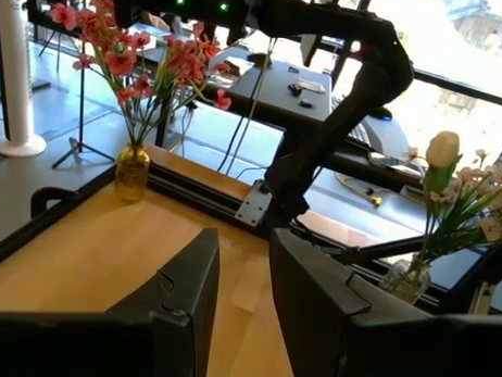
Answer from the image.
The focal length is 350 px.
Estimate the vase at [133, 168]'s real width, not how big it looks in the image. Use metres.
0.066 metres

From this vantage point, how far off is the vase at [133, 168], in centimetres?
70.5 centimetres

